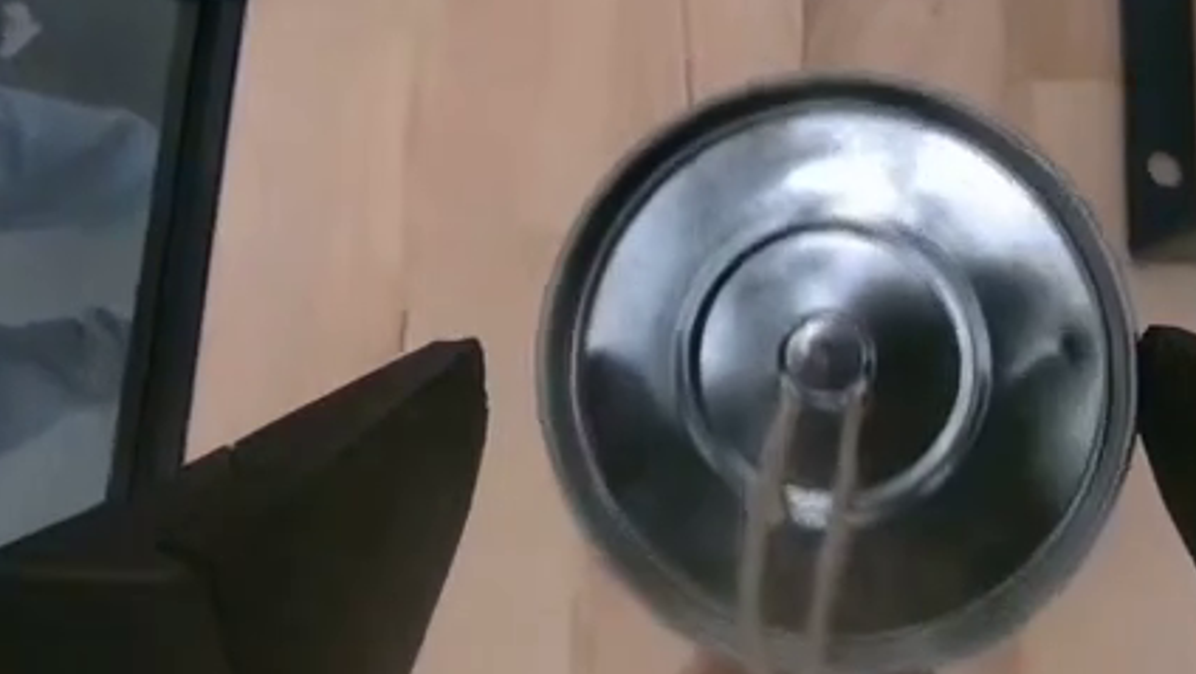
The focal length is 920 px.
width of the round silvery holder (meters)? Answer: 0.065
Give the depth of the round silvery holder relative to the camera. Give it in meters. Answer: 0.101
